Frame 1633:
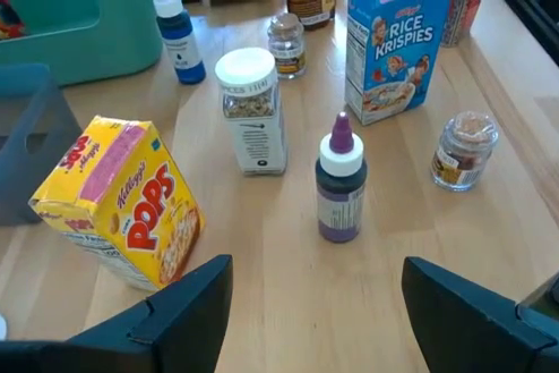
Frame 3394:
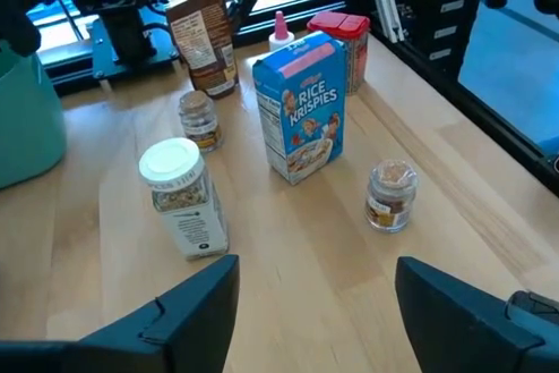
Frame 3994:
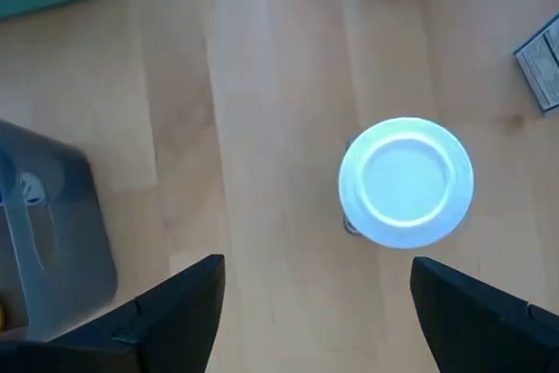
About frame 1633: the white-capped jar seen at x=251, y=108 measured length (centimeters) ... 10.8
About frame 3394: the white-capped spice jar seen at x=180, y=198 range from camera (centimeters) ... 27.0
